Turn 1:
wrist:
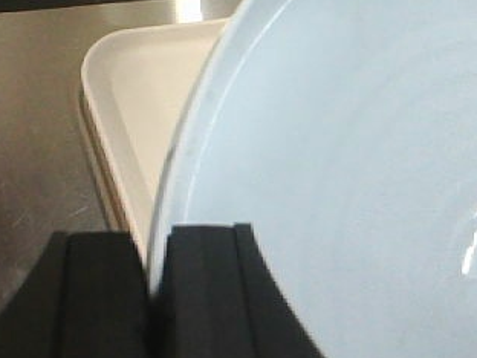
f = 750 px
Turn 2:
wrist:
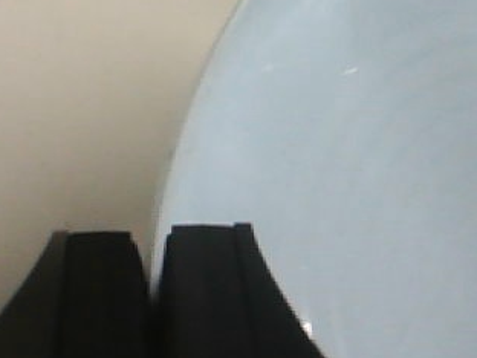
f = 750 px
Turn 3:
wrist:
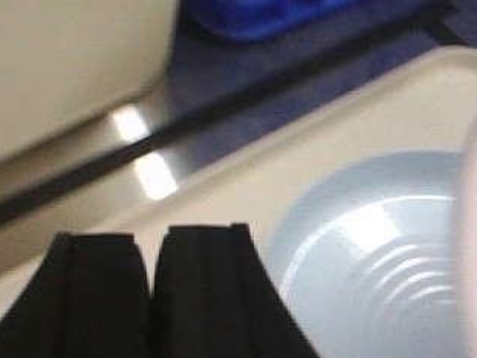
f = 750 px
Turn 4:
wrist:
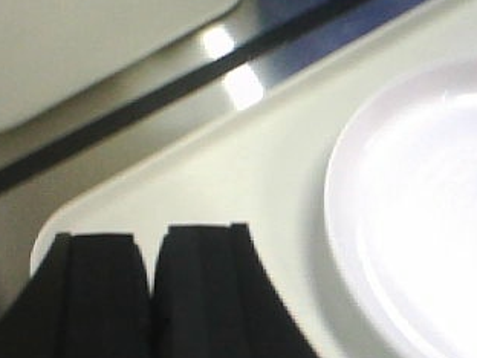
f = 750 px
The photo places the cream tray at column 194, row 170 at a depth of 38.1 centimetres.
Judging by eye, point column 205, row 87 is 41.3 centimetres from the camera.
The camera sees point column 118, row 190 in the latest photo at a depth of 37.0 centimetres.
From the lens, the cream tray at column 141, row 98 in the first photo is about 39.2 centimetres away.
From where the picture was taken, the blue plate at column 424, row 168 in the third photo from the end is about 17.1 centimetres away.
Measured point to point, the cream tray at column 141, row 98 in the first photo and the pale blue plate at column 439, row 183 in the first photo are 24.4 centimetres apart.
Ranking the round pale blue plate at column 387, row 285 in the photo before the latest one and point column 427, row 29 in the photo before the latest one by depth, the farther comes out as point column 427, row 29 in the photo before the latest one.
